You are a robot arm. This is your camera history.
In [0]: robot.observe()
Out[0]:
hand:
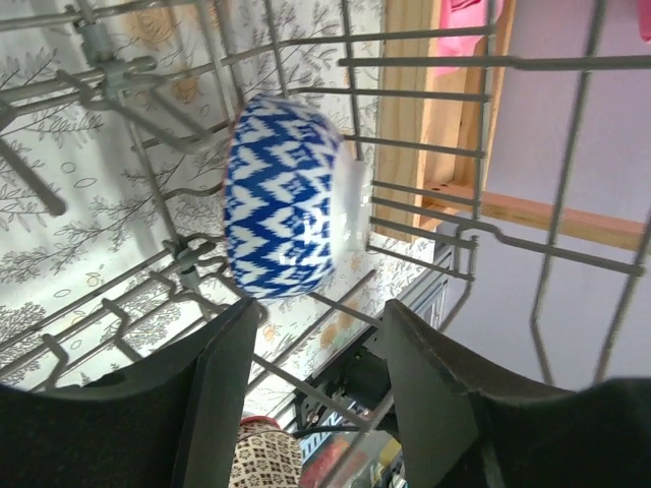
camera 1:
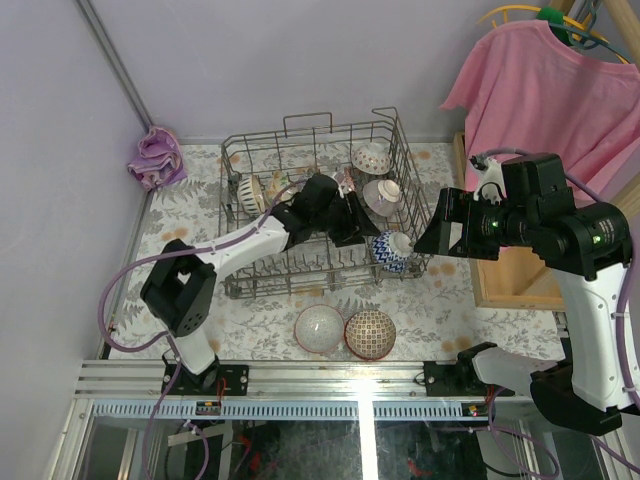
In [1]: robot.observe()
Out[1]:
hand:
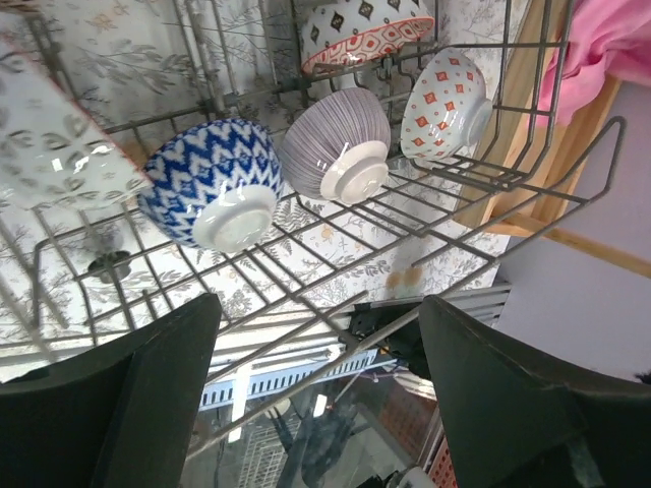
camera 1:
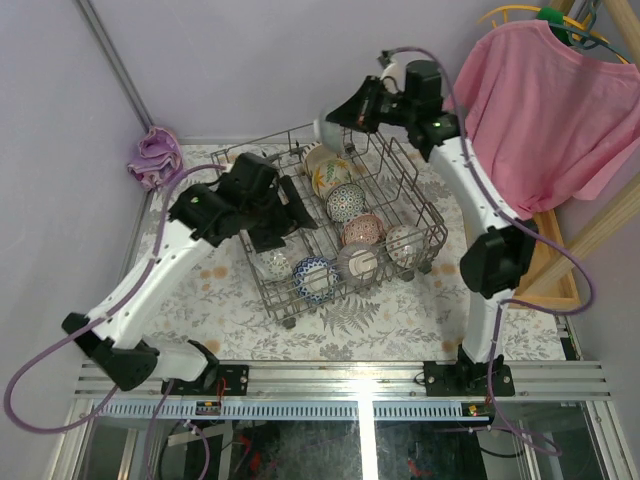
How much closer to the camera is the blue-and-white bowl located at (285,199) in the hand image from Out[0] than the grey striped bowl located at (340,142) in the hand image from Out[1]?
142 millimeters

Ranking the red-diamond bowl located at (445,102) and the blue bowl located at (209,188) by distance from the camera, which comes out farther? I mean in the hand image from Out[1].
the red-diamond bowl

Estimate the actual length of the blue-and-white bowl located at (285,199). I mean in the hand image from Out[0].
around 97 millimeters

